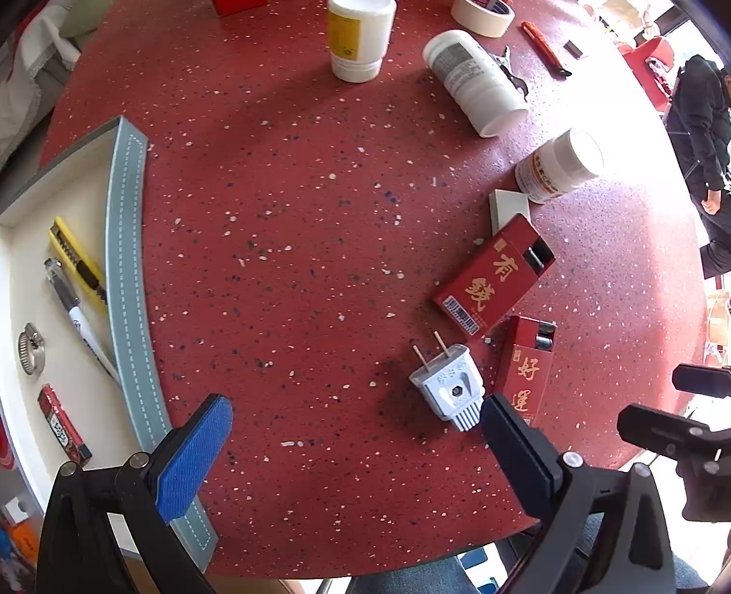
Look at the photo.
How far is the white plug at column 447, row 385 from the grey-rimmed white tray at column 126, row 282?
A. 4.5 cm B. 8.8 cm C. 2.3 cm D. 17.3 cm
D
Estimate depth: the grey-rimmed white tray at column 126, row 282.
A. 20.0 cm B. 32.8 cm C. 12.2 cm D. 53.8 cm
C
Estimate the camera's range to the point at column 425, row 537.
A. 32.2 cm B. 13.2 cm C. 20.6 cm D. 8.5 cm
B
